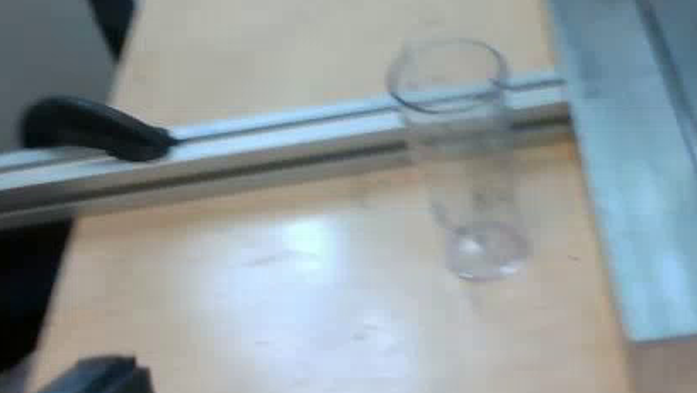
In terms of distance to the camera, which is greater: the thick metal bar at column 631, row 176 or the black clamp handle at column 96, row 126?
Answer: The black clamp handle.
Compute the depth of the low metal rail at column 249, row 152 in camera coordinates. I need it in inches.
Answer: 22.2 in.
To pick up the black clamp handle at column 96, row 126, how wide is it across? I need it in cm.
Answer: 2.5 cm.
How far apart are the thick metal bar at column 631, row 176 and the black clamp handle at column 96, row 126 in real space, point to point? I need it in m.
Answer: 0.294 m.
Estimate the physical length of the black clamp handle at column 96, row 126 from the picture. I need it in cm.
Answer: 8.8 cm.
